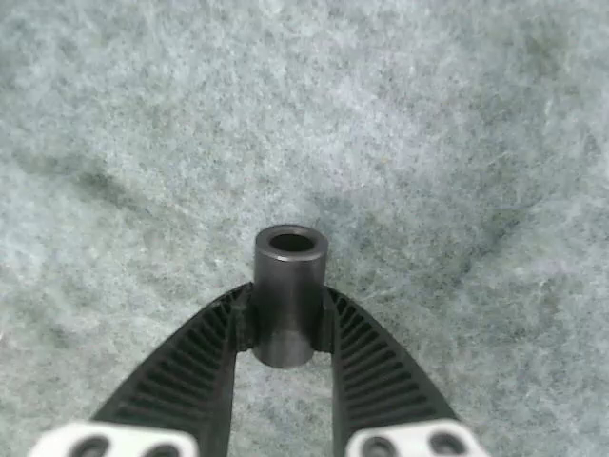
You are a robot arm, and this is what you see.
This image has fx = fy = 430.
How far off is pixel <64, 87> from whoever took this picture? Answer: 131 mm.
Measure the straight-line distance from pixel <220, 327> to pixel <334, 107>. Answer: 78 mm.
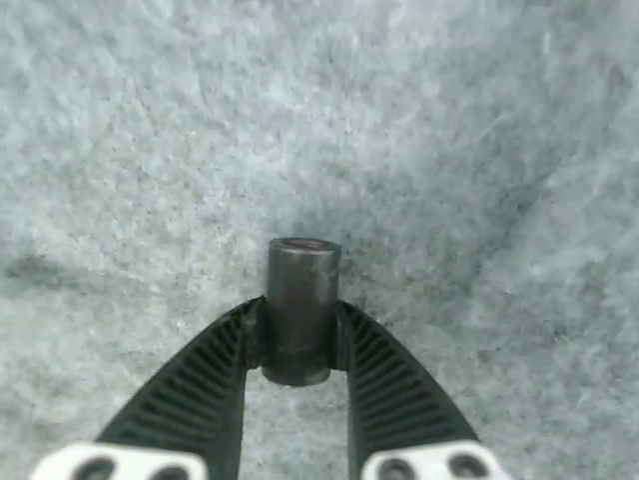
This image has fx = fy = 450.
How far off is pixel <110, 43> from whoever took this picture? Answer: 115 mm.
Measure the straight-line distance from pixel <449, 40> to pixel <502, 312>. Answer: 75 mm.
